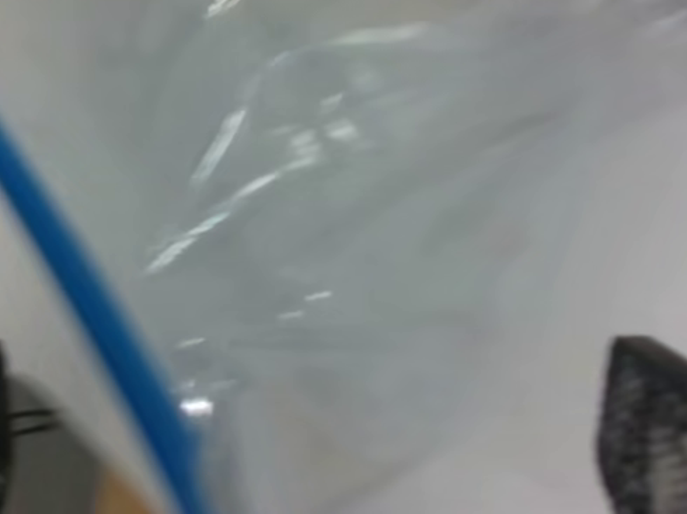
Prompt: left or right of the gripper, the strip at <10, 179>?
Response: left

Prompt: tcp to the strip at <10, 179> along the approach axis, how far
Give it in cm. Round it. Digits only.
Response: 28

